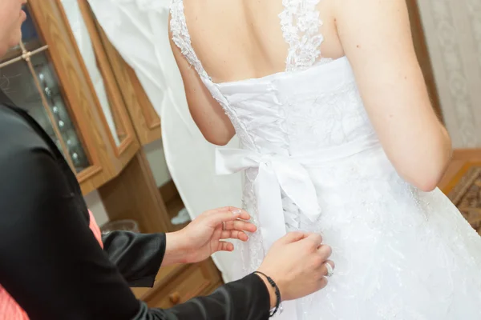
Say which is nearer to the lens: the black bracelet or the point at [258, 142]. black bracelet
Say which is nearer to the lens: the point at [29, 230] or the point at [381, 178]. point at [29, 230]
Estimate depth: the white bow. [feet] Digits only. 4.9
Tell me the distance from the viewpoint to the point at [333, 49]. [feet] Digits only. 4.4
